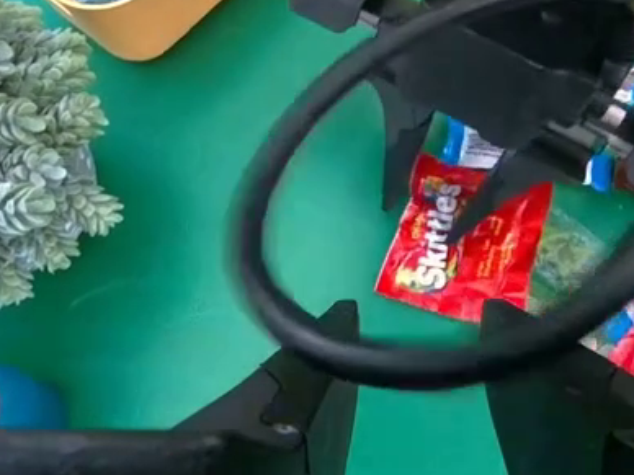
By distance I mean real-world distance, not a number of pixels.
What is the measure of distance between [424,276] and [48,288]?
191 mm

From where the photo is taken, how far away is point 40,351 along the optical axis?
26.9 cm

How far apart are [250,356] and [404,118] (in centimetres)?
13.6

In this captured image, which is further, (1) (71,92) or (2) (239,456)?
(1) (71,92)

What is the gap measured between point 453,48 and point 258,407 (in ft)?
0.403

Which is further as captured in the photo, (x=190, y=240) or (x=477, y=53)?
(x=190, y=240)

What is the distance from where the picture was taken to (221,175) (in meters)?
0.290

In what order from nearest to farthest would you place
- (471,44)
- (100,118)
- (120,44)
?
(471,44) → (100,118) → (120,44)

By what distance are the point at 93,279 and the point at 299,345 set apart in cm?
22.7

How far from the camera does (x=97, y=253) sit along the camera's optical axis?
281 mm

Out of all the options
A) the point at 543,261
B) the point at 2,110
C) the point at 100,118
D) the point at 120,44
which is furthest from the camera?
the point at 120,44

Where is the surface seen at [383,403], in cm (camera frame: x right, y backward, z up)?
(3.2, -25.4, -8.0)

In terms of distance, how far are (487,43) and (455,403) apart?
0.174 m

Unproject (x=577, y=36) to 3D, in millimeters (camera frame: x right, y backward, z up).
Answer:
(73, -142, 56)

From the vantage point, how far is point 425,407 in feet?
0.827

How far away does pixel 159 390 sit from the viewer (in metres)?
0.260

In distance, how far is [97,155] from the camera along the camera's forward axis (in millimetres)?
297

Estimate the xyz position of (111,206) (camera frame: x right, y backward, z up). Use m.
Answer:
(-0.083, -0.221, 0.013)

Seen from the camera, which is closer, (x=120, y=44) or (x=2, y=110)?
(x=2, y=110)

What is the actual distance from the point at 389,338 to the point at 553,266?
0.296 feet

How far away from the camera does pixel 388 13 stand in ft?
0.679

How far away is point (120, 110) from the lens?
11.98 inches

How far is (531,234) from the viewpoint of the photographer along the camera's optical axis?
0.258m
